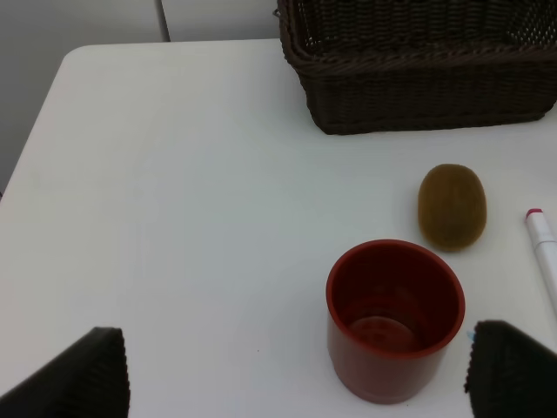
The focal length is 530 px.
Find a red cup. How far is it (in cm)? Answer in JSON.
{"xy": [396, 323], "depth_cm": 39.9}
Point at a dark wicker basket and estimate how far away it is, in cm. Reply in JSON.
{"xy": [418, 78], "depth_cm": 47.7}
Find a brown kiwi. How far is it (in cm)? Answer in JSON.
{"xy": [452, 208], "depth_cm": 43.8}
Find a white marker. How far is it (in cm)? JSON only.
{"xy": [544, 252], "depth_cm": 42.8}
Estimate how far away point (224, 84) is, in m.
0.62
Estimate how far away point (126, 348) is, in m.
0.41
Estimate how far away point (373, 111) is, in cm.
51.9
